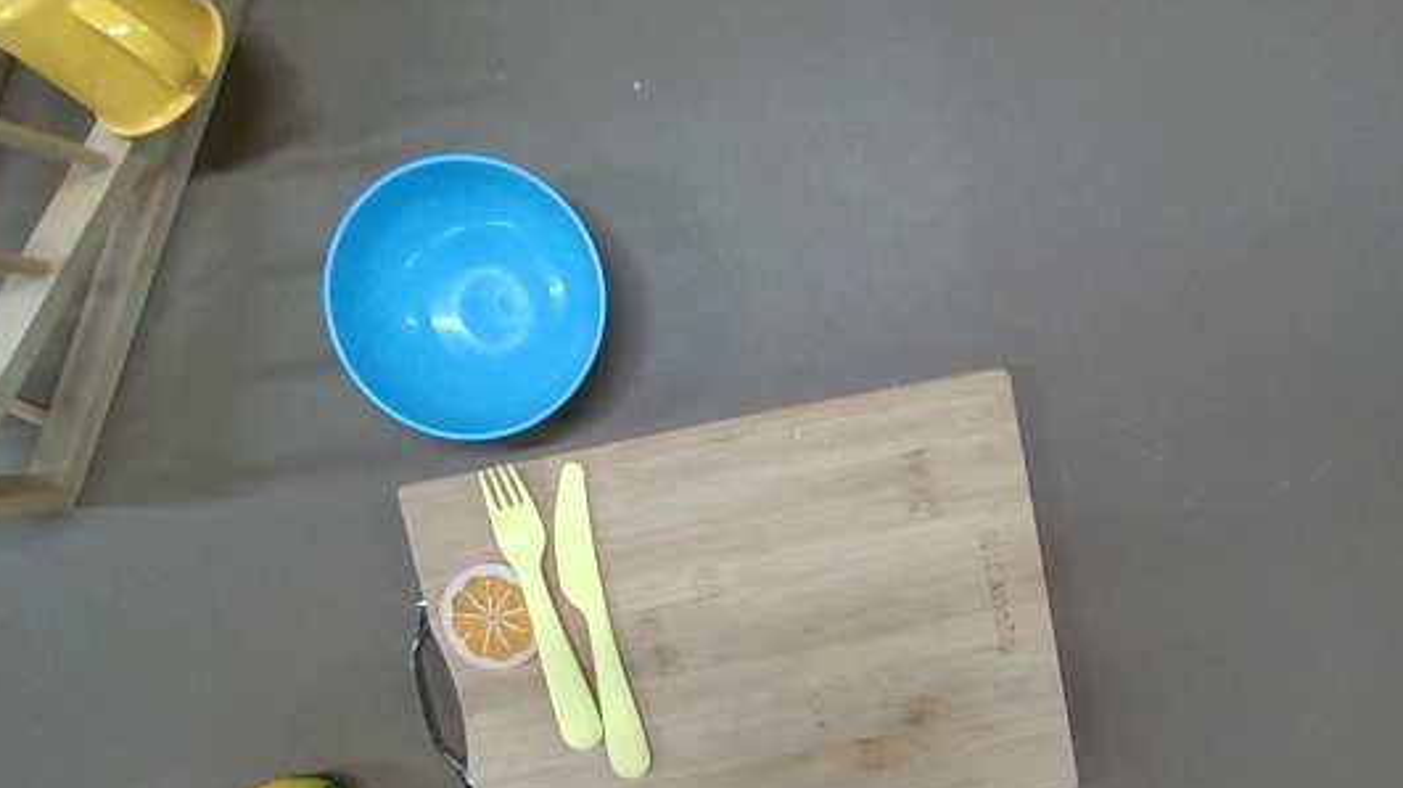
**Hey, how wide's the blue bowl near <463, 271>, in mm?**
roughly 134mm

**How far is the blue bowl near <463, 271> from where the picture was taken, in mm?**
roughly 526mm

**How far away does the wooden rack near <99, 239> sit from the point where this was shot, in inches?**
roughly 19.1in

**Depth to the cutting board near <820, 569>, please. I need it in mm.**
roughly 551mm

